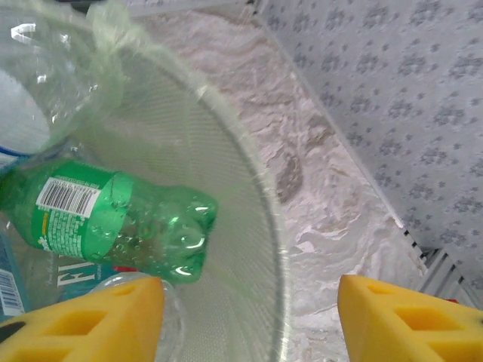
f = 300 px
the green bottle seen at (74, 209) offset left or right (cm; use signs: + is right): -10
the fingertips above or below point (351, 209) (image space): below
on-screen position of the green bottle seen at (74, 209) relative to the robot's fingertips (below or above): above
